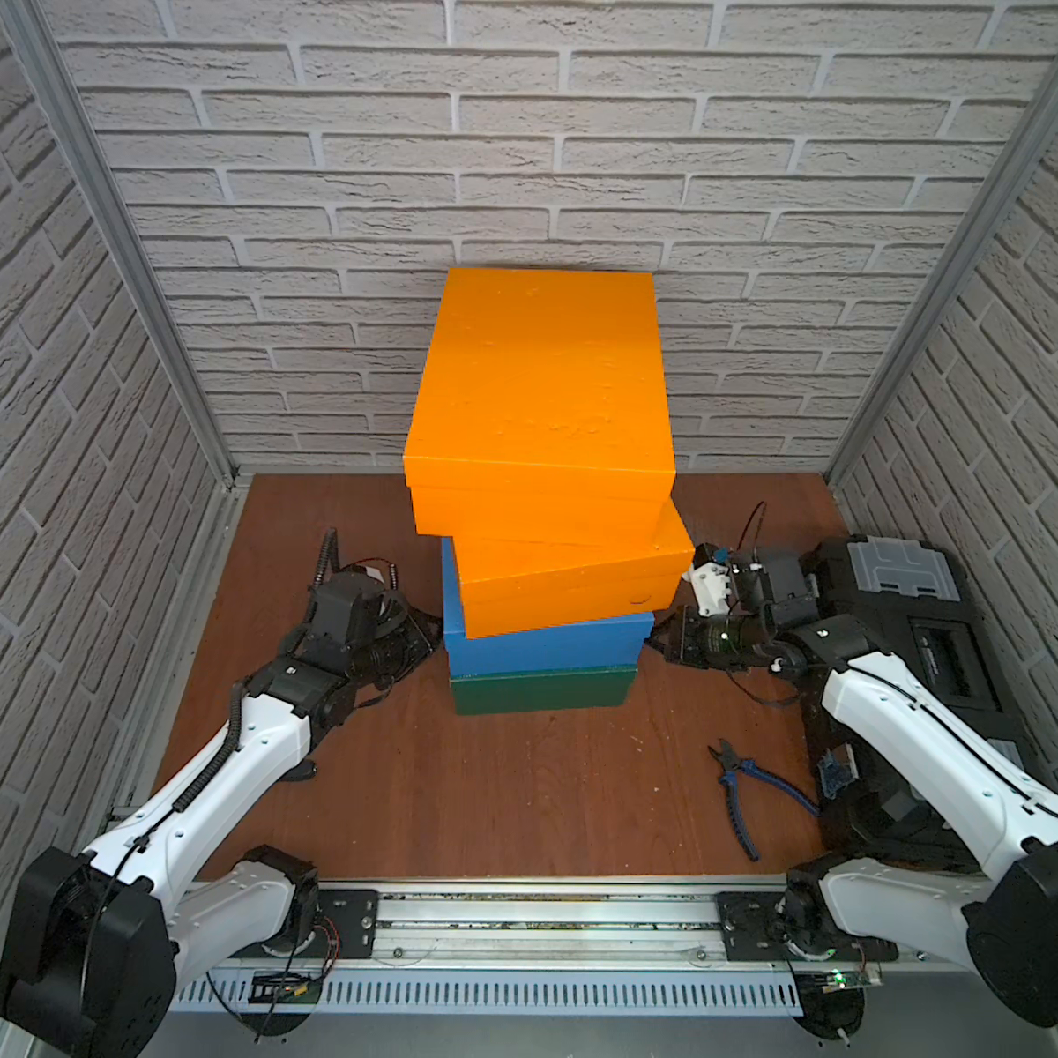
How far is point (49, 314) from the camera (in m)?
0.773
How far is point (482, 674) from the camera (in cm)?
83.5
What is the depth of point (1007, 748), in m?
0.721
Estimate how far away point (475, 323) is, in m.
0.717
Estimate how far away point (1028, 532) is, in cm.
81.4
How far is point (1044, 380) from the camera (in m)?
0.791
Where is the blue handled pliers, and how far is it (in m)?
(732, 763), 0.872 m
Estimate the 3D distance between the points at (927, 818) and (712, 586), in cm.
32.3
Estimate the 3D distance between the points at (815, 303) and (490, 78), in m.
0.593
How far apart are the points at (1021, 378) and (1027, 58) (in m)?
0.369
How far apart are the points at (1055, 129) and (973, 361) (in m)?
0.281
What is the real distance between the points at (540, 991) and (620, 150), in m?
1.027
